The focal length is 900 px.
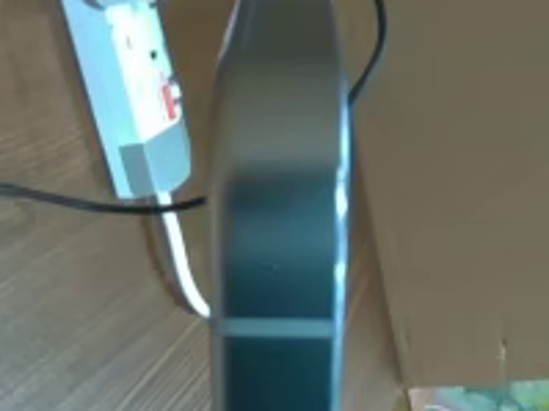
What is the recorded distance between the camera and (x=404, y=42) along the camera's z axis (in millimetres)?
817

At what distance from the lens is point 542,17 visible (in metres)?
0.77

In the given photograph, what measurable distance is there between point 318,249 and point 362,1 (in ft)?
2.56

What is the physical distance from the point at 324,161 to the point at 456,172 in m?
0.80

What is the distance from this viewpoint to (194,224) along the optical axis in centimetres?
55.6

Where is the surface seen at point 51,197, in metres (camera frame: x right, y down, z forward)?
(-0.106, -0.004, 0.426)

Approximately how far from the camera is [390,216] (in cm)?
88.1

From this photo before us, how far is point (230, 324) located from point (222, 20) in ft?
1.90

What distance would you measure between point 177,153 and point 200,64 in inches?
4.20

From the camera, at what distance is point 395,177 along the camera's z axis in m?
0.86

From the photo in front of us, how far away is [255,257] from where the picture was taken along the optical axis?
0.192 feet

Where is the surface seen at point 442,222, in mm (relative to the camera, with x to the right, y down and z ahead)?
(163, 17, 867)

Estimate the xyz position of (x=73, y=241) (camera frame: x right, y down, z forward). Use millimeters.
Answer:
(-99, 18, 441)

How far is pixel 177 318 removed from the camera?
0.53 meters

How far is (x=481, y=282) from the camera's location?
2.882 feet

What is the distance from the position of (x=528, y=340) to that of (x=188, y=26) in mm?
501

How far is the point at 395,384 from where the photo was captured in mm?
924

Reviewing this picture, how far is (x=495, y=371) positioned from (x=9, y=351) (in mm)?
633
